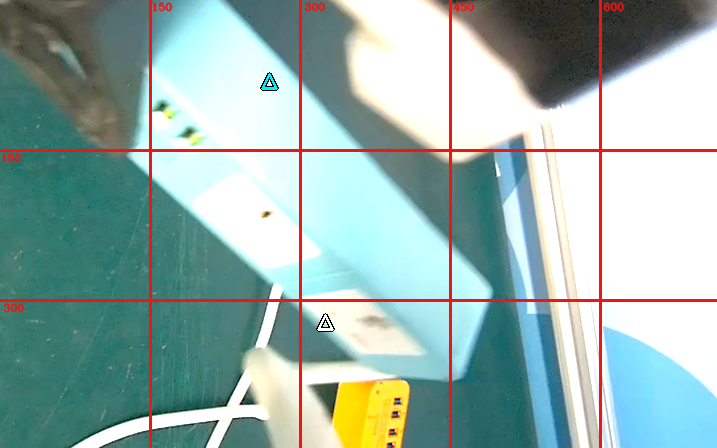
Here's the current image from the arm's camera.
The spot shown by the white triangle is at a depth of 15.8 centimeters.
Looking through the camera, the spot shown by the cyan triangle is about 12.1 centimeters away.
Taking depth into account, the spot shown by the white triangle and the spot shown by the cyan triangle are 7.5 centimeters apart.
